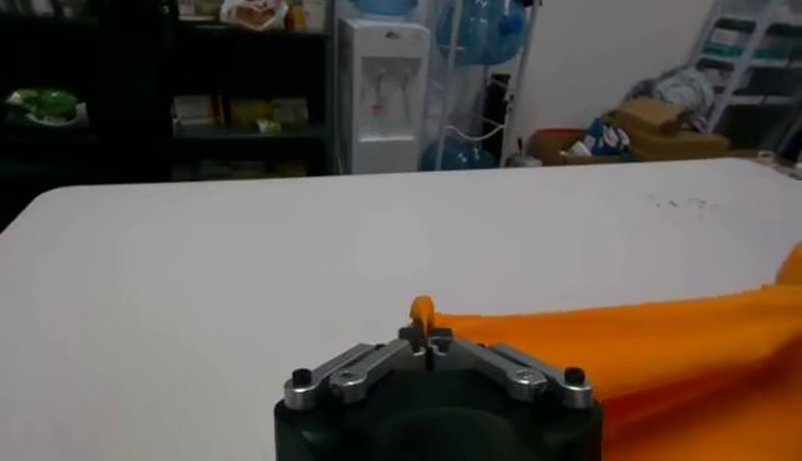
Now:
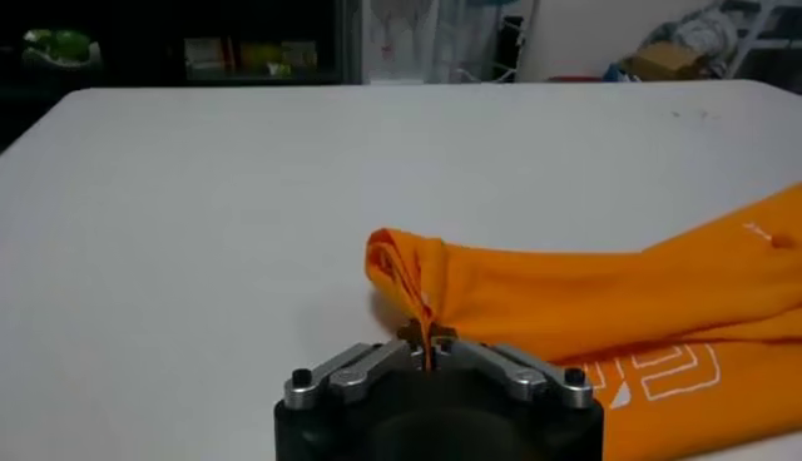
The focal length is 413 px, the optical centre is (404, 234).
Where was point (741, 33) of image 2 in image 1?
[717, 89]
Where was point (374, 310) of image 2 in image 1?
out of view
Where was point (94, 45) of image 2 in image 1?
[81, 105]
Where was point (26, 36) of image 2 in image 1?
[11, 98]
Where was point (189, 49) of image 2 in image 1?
[178, 106]
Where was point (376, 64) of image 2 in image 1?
[366, 121]
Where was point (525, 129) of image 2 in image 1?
[522, 230]
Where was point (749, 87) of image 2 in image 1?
[737, 166]
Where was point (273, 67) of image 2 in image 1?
[263, 124]
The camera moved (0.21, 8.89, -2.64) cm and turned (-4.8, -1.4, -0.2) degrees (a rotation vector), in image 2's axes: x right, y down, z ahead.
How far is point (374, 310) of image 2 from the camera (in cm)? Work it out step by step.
Same point in image 1: out of view, so can't triangulate
Depth ≈ 27.7 cm
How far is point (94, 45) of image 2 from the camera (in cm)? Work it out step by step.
Same point in image 1: (81, 105)
Lens distortion: small
With the camera's turn undone = (81, 105) rotated by (4.8, 1.4, 0.2) degrees = (88, 68)
Shift in y = 68 - 45 = 23 px
Pixels from centre = 68 - 234 = -166 px
Depth = (focal length × move down - pixels from centre × move ahead) / shift = (413 × 8.89 - (-166) × (-2.64)) / 23 = (3671.57 - 438.24) / 23 = 3233.33 / 23 = 140.6 cm
